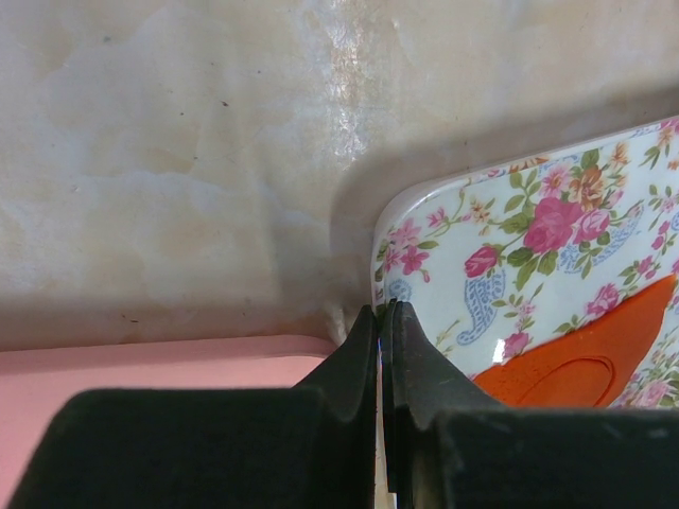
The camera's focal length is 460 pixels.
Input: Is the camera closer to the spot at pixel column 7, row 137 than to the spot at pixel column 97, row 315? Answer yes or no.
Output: yes
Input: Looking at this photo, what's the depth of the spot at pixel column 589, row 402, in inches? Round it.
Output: I'd estimate 9 inches.
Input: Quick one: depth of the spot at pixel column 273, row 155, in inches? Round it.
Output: It's roughly 5 inches from the lens.
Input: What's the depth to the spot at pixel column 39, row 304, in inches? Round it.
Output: 5 inches, roughly.
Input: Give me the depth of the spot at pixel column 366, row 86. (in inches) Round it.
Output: 5 inches.
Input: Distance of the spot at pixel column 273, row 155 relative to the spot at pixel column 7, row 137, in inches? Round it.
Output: That's roughly 2 inches.
